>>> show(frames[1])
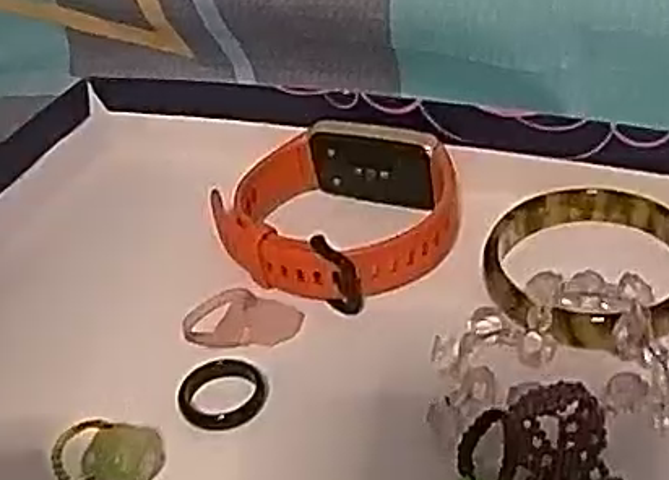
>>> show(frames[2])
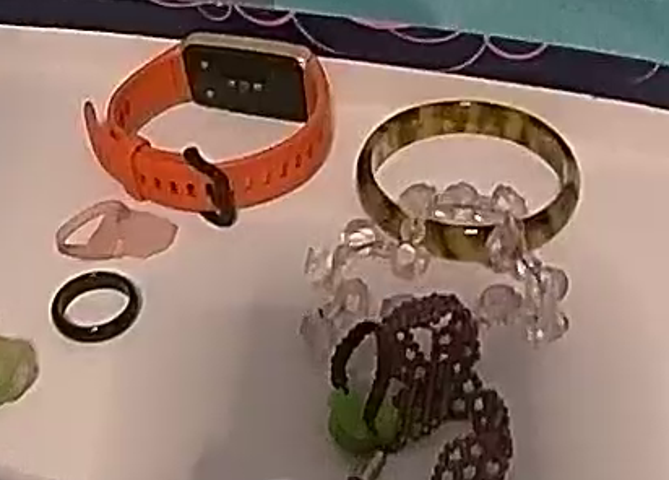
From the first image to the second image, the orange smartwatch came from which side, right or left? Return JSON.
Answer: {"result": "right"}
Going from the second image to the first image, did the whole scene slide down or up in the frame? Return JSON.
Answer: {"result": "down"}
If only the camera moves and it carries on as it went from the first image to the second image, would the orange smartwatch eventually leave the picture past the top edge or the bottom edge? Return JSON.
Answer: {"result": "the top edge"}
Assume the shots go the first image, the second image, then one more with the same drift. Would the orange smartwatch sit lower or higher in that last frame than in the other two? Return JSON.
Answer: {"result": "higher"}
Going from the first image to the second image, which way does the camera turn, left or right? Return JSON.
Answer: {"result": "right"}
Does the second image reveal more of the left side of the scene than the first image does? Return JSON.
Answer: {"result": "no"}
